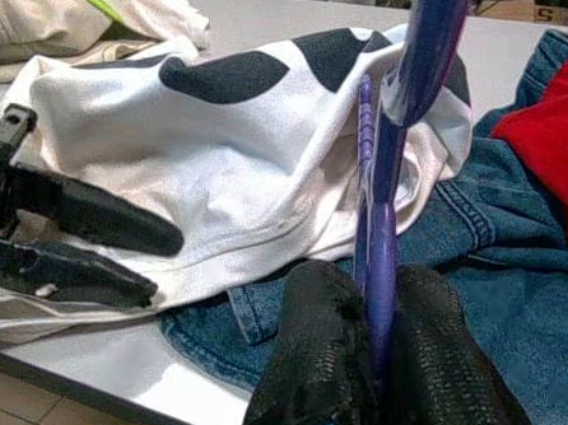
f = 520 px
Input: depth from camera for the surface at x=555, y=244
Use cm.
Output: 26.4 centimetres.
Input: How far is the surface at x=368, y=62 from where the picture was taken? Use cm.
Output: 22.0 centimetres.
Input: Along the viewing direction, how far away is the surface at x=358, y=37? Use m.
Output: 0.245 metres.
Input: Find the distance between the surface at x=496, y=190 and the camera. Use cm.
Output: 28.2 centimetres.
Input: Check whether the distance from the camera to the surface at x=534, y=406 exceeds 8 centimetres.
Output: Yes.
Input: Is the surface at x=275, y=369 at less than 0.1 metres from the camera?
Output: Yes.
